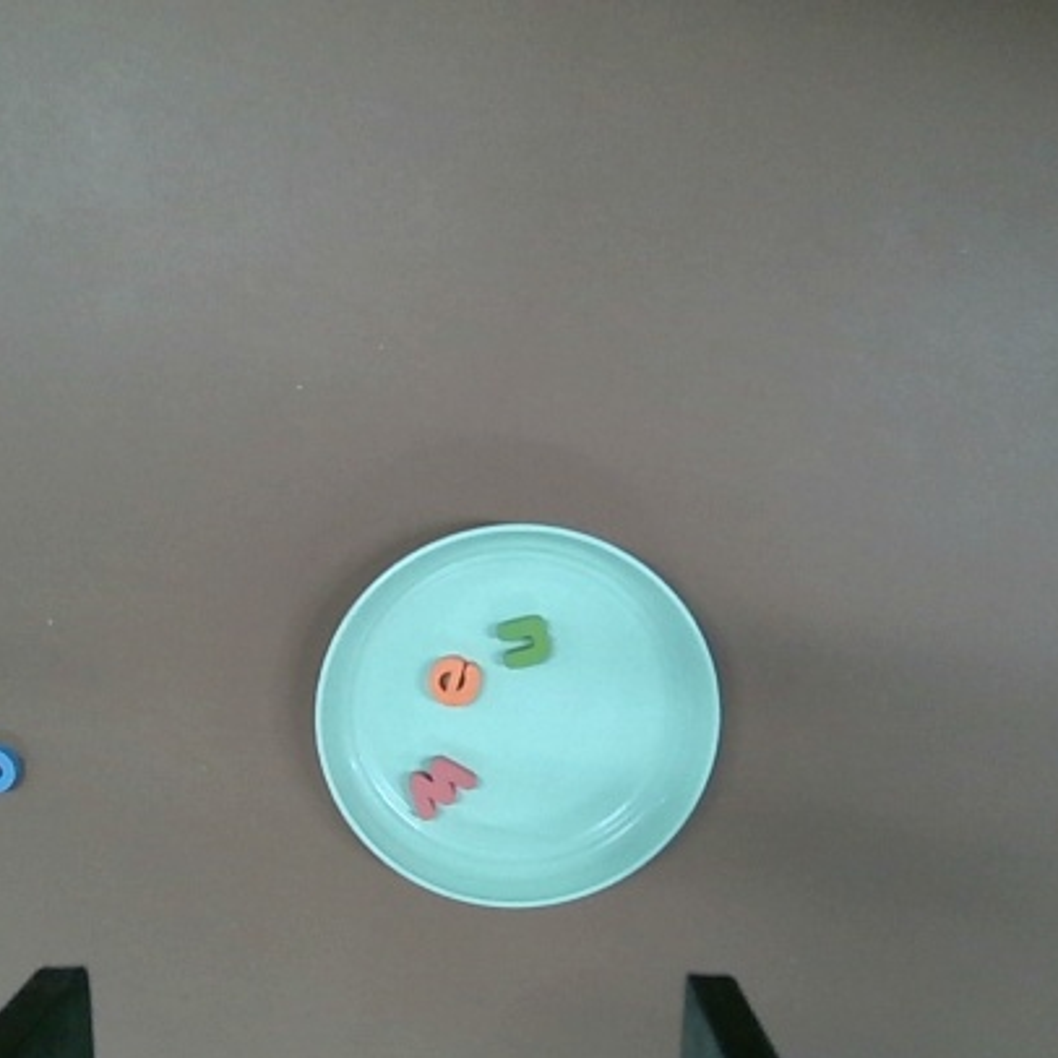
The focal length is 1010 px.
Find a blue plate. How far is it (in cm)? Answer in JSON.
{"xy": [587, 743], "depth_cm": 52.1}
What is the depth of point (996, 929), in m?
0.546
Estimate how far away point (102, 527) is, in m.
0.503
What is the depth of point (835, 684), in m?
0.516
